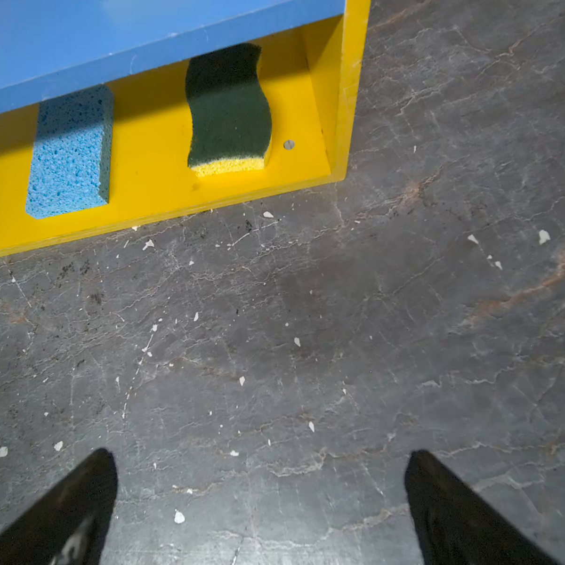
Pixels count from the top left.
fingertip-to-green sponge at pixel (227, 100) lateral offset	left: 0.026 m
forward distance from the jaw tips along the gripper's pointing direction to the light blue sponge at pixel (73, 144)	0.264 m
the blue board at pixel (35, 50) approach depth from the gripper tips	0.135 m
in-plane offset from the gripper axis to the blue board at pixel (35, 50)	left: 0.113 m, up: 0.115 m
